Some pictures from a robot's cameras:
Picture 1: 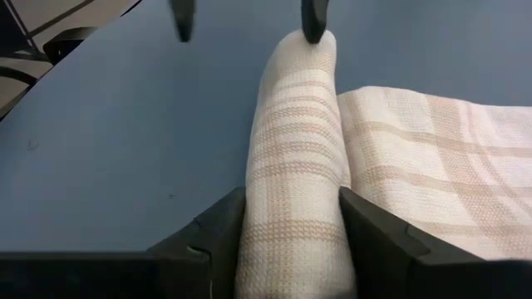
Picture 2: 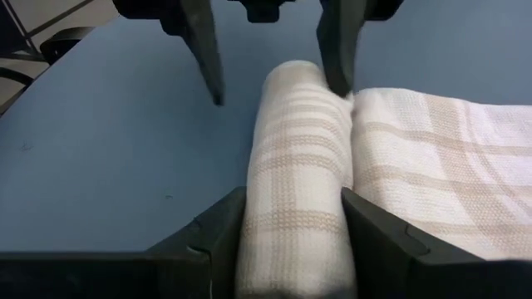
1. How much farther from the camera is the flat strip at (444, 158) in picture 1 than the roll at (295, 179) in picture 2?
1.9 inches.
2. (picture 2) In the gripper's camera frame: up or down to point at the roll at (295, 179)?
Up.
